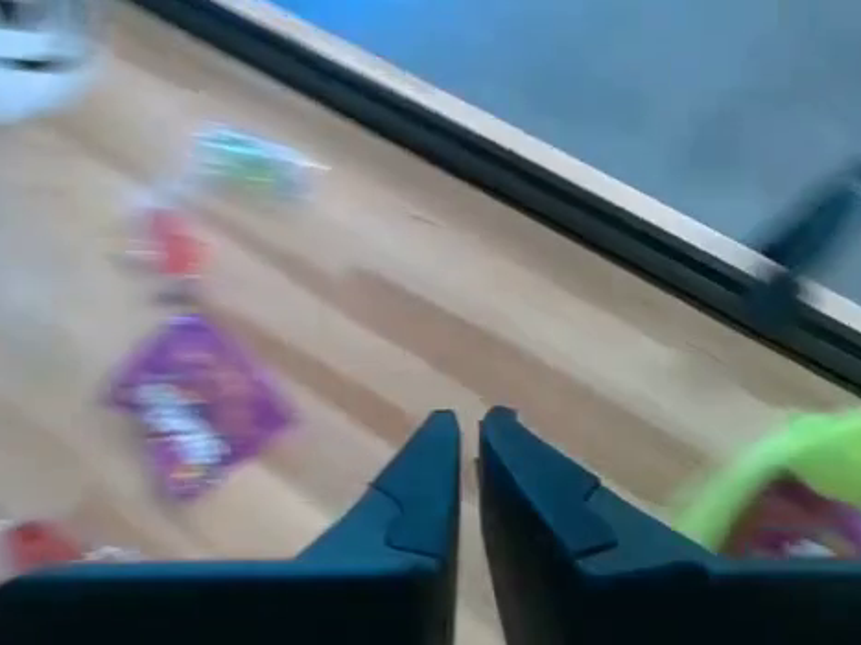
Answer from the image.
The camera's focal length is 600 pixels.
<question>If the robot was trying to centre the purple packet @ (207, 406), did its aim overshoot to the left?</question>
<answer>no</answer>
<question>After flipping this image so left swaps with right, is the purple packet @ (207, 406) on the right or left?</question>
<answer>right</answer>
